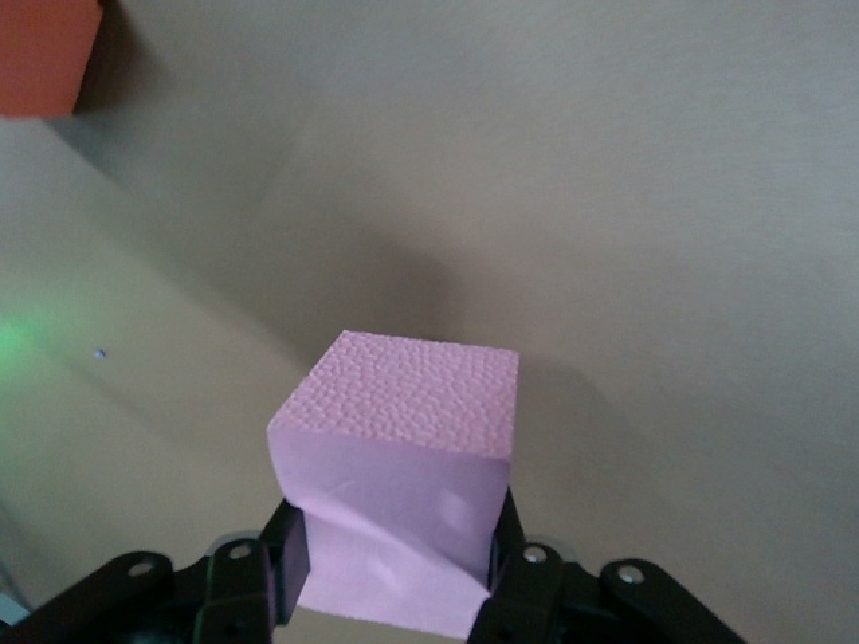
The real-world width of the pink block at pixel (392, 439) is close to 57 millimetres.
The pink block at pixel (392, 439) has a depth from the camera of 121 millimetres.
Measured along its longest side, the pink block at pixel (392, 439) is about 82 millimetres.
